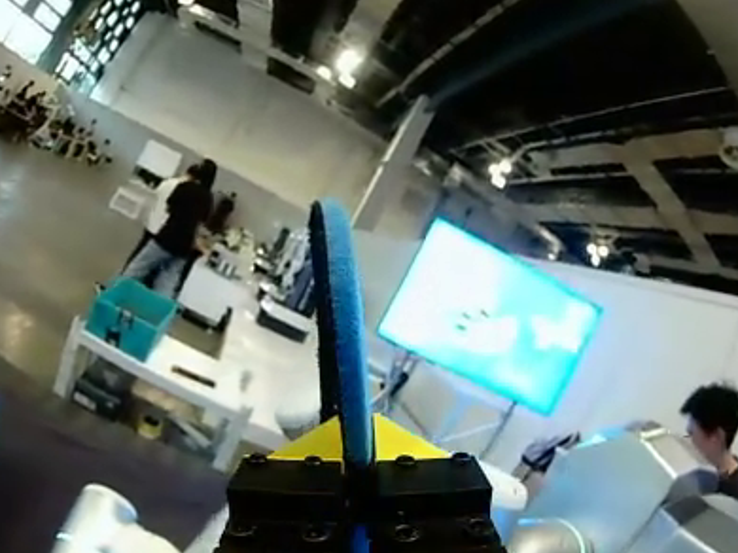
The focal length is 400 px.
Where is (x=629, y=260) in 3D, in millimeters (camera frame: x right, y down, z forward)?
(4854, -261, 6342)

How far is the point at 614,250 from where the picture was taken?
656.3cm

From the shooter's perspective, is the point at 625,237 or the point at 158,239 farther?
the point at 625,237

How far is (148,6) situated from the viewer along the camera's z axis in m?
6.210

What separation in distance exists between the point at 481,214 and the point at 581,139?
2883mm

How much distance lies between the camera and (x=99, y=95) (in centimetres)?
639.1

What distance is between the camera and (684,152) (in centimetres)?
374.3

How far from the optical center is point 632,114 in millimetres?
3888

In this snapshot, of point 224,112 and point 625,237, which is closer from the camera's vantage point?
point 625,237

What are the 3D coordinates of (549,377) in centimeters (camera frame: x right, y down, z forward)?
(93.4, 52.8, 188.2)

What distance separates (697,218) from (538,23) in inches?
148.34

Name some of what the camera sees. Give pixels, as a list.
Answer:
- insole [343, 349]

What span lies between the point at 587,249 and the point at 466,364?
6.439 metres

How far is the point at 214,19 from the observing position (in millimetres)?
6323

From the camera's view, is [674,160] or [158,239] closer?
[158,239]

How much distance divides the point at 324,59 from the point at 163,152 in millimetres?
3499

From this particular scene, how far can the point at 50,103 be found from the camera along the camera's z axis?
226.47 inches

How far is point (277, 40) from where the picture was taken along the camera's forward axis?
6.452 metres
